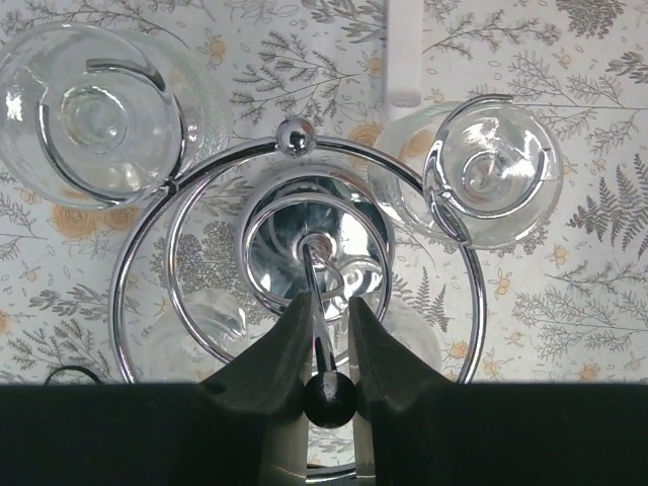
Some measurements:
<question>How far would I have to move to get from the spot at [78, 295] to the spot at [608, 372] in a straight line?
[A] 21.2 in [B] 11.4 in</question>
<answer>A</answer>
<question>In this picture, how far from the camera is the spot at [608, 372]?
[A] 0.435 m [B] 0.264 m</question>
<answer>A</answer>
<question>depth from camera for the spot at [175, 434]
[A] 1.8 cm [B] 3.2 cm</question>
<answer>B</answer>
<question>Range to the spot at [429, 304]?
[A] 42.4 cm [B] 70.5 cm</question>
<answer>A</answer>
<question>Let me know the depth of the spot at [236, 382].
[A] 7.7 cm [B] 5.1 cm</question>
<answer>A</answer>
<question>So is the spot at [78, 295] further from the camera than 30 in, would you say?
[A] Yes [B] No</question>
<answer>B</answer>
